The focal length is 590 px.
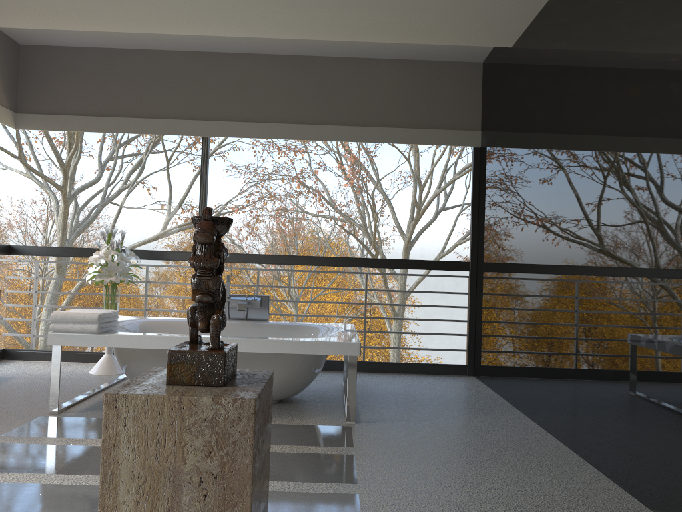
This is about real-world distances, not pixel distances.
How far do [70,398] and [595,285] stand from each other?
346cm

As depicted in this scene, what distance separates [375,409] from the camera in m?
4.11

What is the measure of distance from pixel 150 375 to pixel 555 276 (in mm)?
2879

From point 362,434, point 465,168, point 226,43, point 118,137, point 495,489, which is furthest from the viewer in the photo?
point 465,168

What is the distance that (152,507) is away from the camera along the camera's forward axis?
1.12 meters

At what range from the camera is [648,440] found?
249 centimetres

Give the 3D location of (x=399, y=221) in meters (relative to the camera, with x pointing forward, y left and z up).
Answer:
(7.48, -0.75, 0.37)

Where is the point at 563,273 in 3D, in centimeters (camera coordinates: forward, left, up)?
(349, -131, -14)

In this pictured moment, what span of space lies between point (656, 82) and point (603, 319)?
3.75 ft

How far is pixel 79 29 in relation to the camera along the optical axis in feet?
15.4

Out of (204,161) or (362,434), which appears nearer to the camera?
(362,434)

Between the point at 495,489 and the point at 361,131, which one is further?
the point at 361,131

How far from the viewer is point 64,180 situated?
1624 centimetres

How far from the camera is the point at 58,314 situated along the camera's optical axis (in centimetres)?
367

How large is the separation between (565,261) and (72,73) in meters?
4.78

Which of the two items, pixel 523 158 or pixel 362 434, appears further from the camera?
pixel 523 158

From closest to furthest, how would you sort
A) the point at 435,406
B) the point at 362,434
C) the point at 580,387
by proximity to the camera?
the point at 580,387, the point at 362,434, the point at 435,406

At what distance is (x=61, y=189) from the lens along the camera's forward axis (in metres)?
16.7

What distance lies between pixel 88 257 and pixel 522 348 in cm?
400

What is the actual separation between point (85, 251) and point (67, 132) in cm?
1389

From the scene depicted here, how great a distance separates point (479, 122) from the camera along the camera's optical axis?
5661mm

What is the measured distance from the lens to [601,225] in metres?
3.00

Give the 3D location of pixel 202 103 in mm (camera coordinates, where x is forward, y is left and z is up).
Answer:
(5641, 1326, 1397)
